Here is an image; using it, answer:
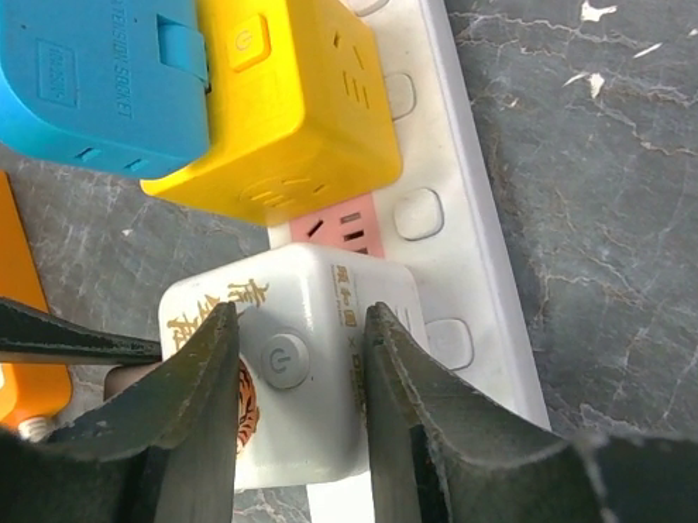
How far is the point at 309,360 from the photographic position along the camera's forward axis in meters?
0.138

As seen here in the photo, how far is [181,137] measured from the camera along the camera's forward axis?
0.149m

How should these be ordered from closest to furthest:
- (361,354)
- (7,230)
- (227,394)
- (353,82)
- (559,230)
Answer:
1. (227,394)
2. (361,354)
3. (353,82)
4. (559,230)
5. (7,230)

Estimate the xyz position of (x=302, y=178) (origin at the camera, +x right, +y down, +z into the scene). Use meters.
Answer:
(-0.014, -0.025, 0.181)

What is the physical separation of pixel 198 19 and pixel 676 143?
145 mm

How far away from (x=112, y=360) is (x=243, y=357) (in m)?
0.066

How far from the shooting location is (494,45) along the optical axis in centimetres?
21.6

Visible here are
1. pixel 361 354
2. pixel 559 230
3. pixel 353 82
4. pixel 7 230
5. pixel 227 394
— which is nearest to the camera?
pixel 227 394

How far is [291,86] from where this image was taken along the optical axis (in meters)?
0.154

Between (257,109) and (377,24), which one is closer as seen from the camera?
(257,109)

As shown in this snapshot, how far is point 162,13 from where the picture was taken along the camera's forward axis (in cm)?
15.2

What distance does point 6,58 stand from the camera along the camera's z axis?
118 millimetres

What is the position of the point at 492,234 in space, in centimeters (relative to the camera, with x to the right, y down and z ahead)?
(4.5, -0.9, 19.5)

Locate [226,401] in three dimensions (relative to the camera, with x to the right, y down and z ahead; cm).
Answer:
(-2.0, 2.3, 10.0)

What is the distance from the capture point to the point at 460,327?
0.617ft

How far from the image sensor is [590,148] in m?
0.198

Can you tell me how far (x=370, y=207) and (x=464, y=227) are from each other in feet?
0.105

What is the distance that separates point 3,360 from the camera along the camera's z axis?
178mm

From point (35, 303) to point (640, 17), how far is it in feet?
0.993

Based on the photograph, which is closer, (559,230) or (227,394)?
(227,394)

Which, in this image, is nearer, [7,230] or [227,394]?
[227,394]

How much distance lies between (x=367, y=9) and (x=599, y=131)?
0.087m

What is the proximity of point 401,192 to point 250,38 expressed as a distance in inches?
2.76
